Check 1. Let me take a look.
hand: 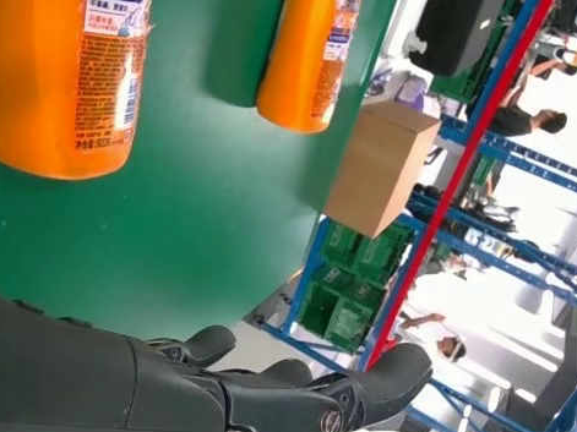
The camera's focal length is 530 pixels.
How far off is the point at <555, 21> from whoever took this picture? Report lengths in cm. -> about 389.5 centimeters
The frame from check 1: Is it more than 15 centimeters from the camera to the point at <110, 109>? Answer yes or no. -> yes
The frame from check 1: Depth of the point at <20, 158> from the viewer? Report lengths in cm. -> about 28.2 centimeters
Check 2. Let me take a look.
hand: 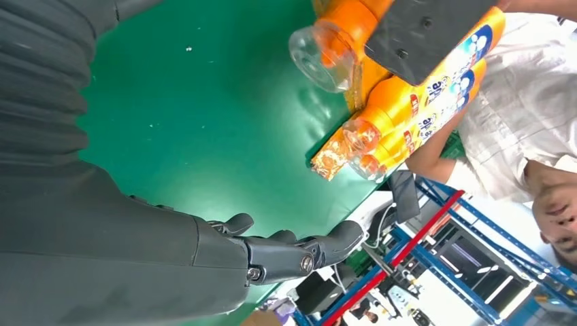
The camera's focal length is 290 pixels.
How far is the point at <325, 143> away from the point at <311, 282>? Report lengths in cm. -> about 65.2 centimeters
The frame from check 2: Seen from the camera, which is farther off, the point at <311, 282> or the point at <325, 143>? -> the point at <311, 282>
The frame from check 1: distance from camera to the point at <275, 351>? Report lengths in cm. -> about 183.9 centimeters
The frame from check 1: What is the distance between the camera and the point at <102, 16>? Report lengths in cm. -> about 26.4 centimeters
